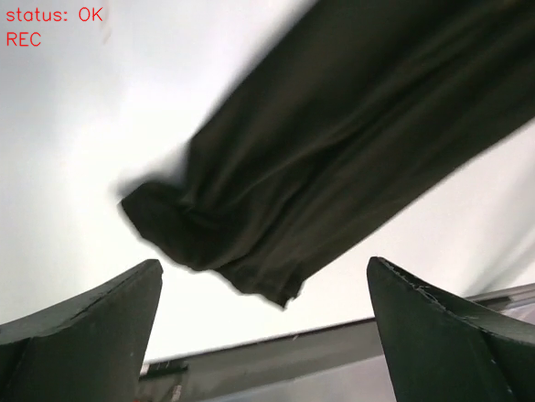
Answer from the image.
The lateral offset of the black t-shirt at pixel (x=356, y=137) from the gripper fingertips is 6.2 cm right.
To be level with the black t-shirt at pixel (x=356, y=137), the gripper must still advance 11.6 cm.
